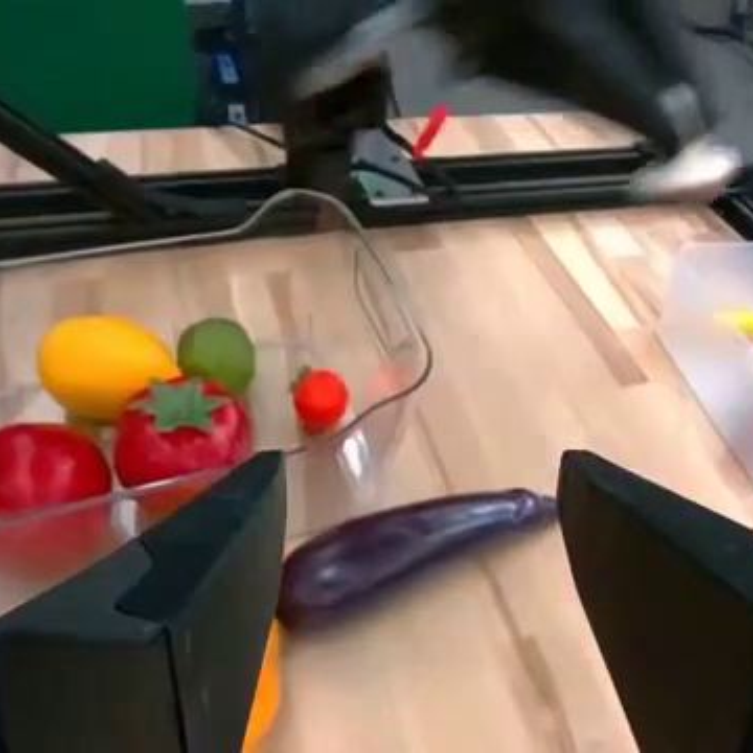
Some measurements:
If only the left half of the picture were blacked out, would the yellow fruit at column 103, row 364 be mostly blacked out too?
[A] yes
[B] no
A

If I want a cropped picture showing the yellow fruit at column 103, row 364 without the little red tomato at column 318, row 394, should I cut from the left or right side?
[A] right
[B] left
A

